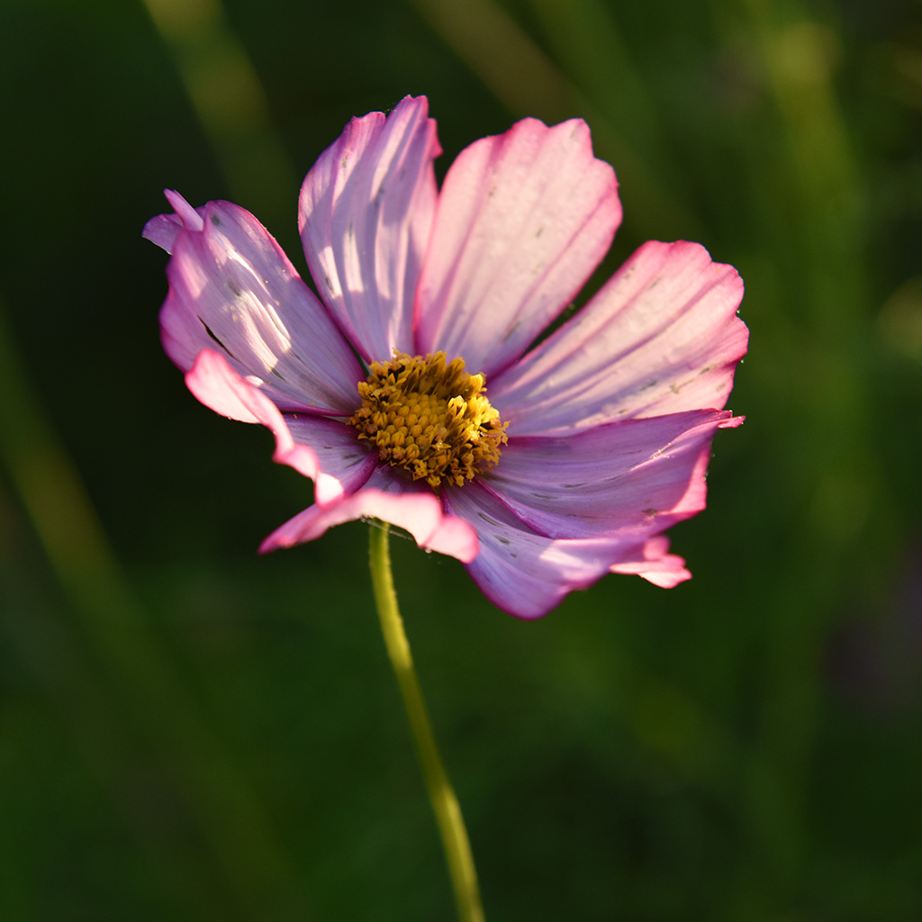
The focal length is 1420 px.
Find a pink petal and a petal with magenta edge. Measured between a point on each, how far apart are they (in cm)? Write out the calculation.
Pink petal: pixel (373, 223), depth ≈ 15.4 cm
Petal with magenta edge: pixel (513, 240), depth ≈ 15.7 cm
Offset in the image plane ≈ 1.5 cm
Depth offset = 15.7 − 15.4 = 0.3 cm
Distance = √(offset in the image plane² + depth offset²) = √(1.5² + 0.3²) = 1.5 cm
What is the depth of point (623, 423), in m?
0.15
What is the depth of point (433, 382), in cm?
15.7
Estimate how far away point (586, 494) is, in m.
0.15
